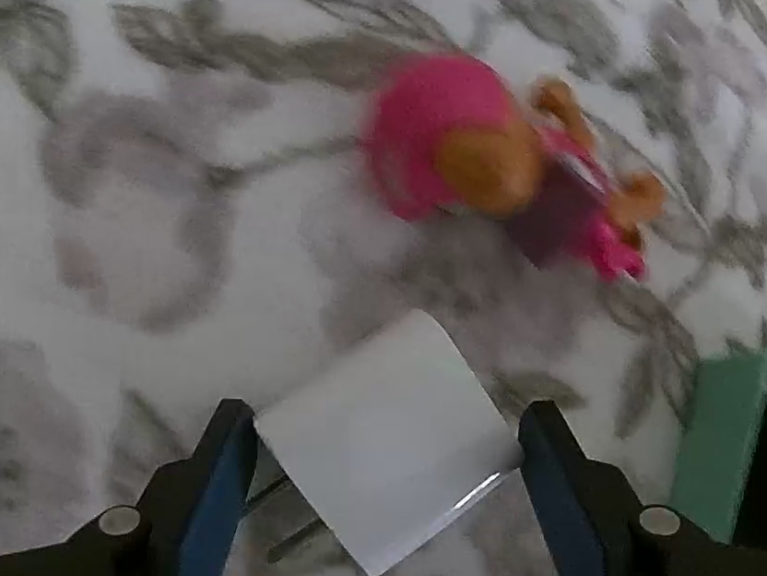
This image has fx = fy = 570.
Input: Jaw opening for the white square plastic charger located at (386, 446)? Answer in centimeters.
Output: around 4.1cm
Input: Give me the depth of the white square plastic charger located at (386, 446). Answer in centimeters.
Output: around 10.2cm
